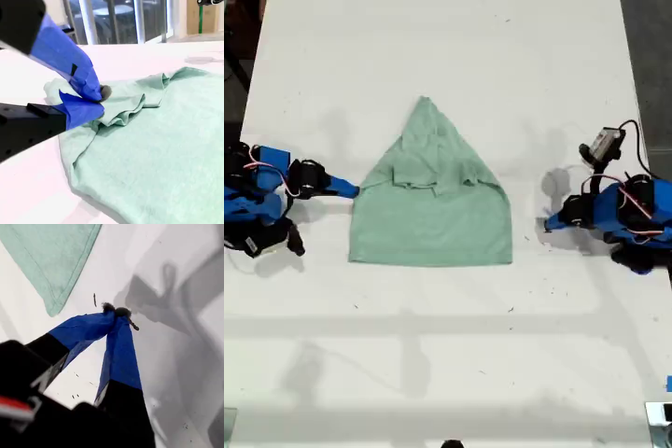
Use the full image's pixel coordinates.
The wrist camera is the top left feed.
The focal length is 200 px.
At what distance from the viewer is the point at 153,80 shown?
0.262 metres

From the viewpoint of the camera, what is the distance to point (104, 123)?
0.191 metres

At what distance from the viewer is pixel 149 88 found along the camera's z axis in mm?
261

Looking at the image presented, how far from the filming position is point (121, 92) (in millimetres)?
257

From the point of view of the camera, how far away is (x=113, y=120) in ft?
0.632

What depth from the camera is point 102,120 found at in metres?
0.194

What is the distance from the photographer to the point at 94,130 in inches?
7.68
